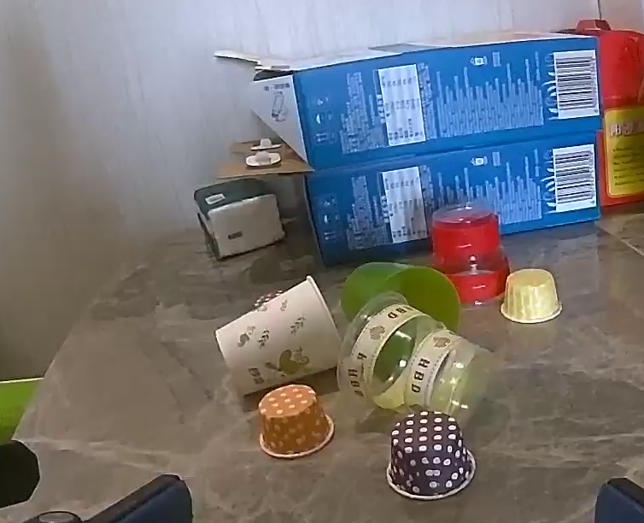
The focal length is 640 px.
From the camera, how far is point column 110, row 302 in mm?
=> ~730 millimetres.
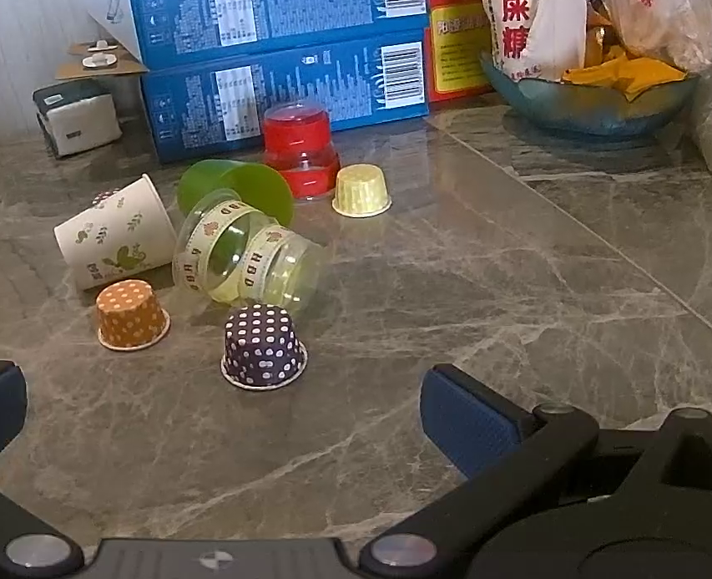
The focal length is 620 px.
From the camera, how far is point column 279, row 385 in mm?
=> ~353 millimetres.
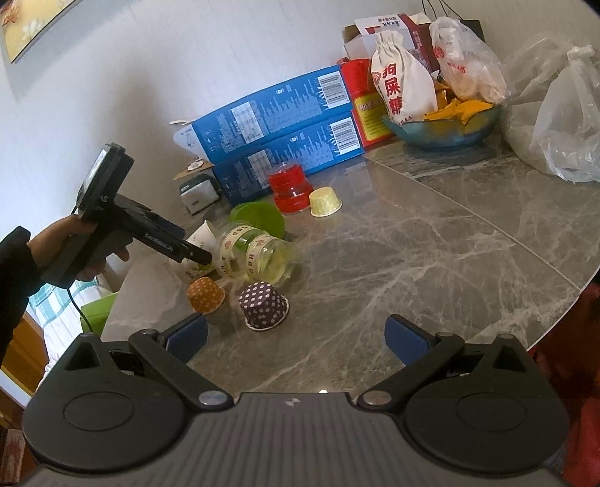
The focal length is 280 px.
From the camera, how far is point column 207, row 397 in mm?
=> ~56 millimetres.
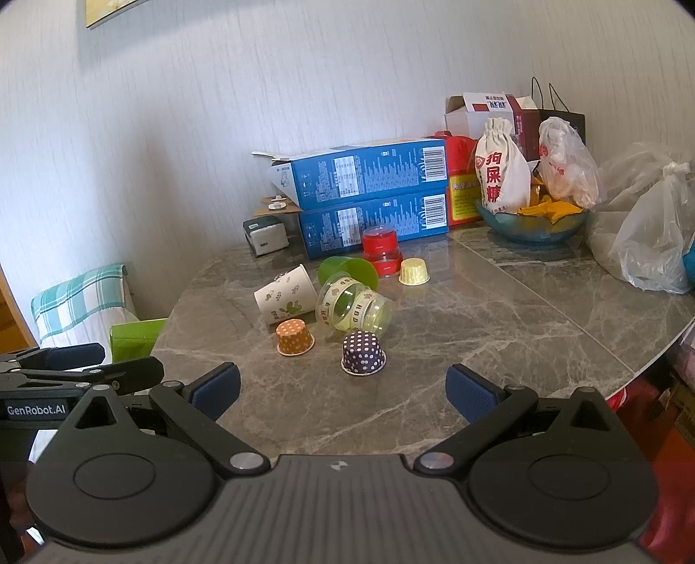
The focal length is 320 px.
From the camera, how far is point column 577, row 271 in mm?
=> ~442 millimetres.
